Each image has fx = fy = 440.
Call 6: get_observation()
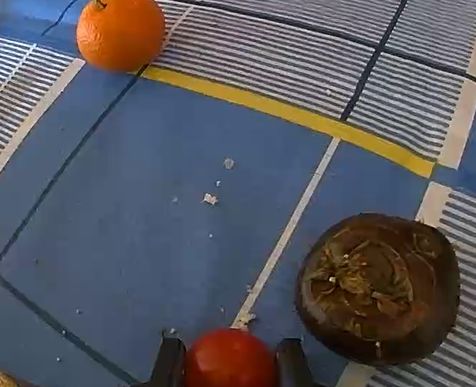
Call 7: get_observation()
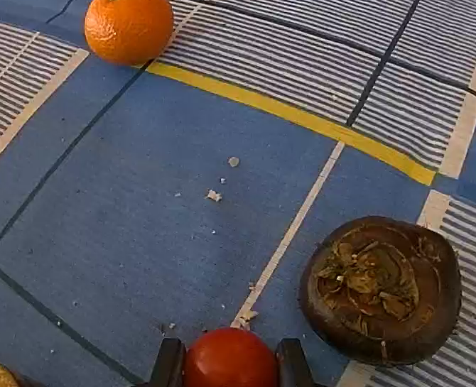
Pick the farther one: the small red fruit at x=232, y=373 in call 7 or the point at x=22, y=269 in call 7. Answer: the point at x=22, y=269 in call 7
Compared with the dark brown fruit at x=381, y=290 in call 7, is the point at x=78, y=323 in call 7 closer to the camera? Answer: nope
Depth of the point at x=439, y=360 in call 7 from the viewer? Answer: around 114 mm
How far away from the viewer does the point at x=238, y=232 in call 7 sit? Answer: around 144 mm
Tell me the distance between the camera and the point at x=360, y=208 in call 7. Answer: around 143 mm
